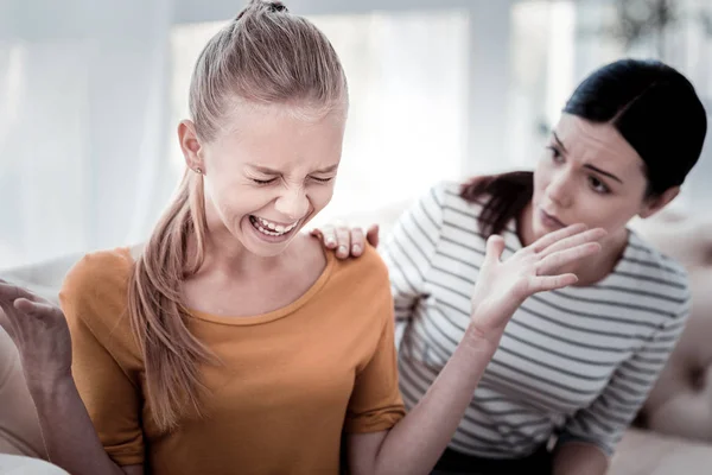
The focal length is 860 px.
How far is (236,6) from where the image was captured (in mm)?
2045

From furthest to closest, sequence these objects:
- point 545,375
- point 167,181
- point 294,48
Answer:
point 167,181, point 545,375, point 294,48

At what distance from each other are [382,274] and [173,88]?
0.94 m

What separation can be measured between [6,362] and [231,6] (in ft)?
3.72

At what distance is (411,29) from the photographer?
2.66 m

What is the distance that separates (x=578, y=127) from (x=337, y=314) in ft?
1.60

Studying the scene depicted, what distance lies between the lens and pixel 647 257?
5.03 ft

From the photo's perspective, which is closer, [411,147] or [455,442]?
[455,442]

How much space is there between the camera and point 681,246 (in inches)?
73.2

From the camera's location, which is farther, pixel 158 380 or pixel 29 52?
pixel 29 52

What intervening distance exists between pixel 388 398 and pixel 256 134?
1.56 ft

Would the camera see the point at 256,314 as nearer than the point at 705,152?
Yes

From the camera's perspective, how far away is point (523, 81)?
9.97 ft

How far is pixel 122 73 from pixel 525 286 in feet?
3.51

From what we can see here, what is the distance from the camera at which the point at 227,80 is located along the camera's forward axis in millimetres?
1028

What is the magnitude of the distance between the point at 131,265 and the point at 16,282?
309mm

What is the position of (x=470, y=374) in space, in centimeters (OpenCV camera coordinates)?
(16, 19, 117)

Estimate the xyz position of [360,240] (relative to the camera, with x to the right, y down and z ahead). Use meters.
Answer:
(0.01, 0.00, 1.30)

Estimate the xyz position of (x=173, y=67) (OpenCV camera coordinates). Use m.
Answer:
(-0.42, -0.40, 2.00)

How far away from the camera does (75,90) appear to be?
1.70 m

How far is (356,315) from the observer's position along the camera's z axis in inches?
48.8

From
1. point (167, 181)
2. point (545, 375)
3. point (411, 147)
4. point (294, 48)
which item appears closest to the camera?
point (294, 48)

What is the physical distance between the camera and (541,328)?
149 centimetres
